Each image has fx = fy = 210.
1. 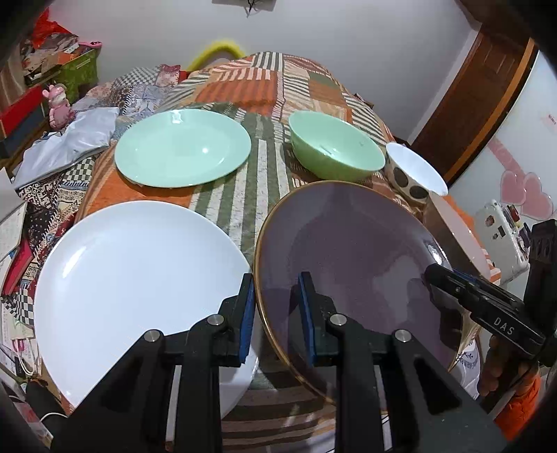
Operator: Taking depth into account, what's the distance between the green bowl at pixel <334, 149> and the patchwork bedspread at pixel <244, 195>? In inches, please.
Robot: 7.3
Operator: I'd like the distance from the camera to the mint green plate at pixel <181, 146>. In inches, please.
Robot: 9.9
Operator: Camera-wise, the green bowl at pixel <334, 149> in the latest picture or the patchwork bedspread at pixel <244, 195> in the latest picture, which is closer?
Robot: patchwork bedspread
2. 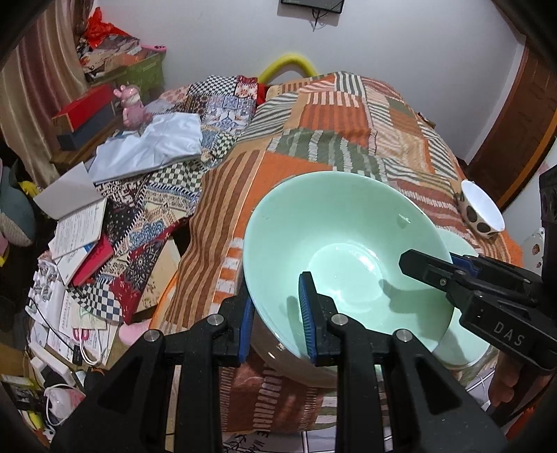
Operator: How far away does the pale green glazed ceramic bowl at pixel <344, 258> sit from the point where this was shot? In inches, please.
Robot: 6.6
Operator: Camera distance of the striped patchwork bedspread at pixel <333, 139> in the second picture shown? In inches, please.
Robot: 16.0
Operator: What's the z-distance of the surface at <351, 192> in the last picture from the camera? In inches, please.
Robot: 6.5
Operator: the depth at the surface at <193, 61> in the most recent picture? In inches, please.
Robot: 46.0
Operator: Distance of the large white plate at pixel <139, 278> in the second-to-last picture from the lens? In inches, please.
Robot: 5.6
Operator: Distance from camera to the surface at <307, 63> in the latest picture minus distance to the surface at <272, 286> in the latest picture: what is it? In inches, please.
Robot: 42.6
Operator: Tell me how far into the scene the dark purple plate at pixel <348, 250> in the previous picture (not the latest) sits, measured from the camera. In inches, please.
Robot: 6.4
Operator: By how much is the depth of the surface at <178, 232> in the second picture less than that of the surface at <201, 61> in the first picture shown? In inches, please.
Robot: 28.8
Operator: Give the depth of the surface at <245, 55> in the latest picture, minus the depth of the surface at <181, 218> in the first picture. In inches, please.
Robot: 39.3
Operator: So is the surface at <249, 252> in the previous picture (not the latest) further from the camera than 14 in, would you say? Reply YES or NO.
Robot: NO
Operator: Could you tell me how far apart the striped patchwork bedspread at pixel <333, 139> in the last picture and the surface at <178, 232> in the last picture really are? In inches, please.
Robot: 14.1
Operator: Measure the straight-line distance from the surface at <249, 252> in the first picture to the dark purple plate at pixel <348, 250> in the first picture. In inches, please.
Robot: 3.3
